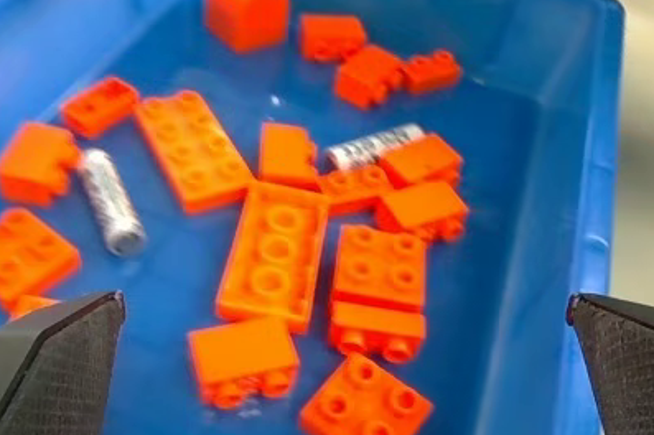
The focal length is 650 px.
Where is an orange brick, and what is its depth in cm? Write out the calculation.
Position in the image: (206, 170)
Edge pixels: (162, 166), (224, 133)
Apparent size = √((224 - 162)² + (166 - 133)²) = 70 px
True size ≈ 2.9 cm
Depth = focal length · true size / apparent size = 650 · 2.9 / 70 = 26.9 cm
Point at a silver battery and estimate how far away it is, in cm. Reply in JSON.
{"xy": [102, 187], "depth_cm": 23.9}
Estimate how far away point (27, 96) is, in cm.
25.9
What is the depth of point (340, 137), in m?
0.292
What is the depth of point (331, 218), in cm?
25.5
